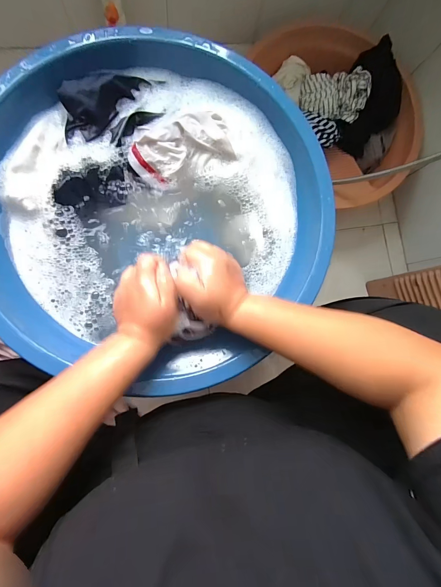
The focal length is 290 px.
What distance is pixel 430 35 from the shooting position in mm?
705

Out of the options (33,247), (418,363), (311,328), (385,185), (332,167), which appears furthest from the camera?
(332,167)

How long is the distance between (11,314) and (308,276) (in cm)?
38.6

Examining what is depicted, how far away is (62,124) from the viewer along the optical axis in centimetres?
41.7

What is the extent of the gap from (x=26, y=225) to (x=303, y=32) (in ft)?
2.722

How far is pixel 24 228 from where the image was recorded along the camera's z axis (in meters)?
0.406

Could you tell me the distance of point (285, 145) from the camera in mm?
446

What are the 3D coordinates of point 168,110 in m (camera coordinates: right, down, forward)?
(-0.079, -0.277, 0.439)

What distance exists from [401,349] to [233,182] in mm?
324

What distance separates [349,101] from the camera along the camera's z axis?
0.751 meters

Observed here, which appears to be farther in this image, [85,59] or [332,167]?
[332,167]

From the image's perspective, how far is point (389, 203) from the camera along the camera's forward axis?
88.2 centimetres

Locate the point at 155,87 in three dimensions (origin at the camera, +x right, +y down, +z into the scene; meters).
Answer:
(-0.097, -0.309, 0.435)

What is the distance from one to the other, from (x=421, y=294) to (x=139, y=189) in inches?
26.51

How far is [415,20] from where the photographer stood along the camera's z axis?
2.358 feet

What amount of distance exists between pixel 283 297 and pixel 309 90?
663 millimetres

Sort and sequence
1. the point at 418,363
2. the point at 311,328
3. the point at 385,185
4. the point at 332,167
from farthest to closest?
1. the point at 332,167
2. the point at 385,185
3. the point at 311,328
4. the point at 418,363

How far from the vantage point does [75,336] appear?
1.311 ft

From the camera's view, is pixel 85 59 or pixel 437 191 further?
pixel 437 191

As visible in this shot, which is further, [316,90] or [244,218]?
[316,90]

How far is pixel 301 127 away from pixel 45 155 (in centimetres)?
36.9

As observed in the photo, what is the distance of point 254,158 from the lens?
45.0 centimetres

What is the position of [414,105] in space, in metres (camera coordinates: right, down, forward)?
(0.515, -0.501, 0.772)
